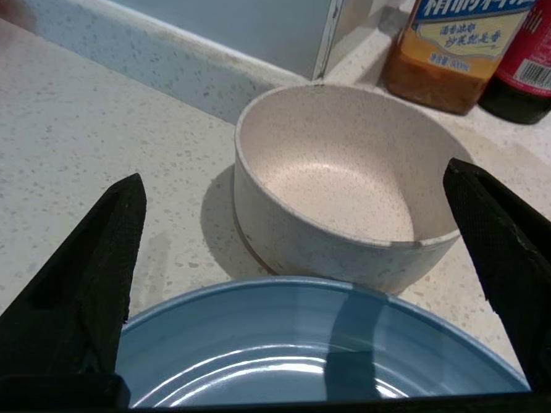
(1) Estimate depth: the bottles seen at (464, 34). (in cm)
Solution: 28.5 cm.
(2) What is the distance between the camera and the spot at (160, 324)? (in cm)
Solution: 13.9 cm.
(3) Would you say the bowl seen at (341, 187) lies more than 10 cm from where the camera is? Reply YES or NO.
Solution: YES.
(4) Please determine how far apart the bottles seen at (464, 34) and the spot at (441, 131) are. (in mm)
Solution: 126 mm.
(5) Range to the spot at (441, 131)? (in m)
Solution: 0.205 m.
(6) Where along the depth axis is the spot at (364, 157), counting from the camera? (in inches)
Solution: 9.5 in.
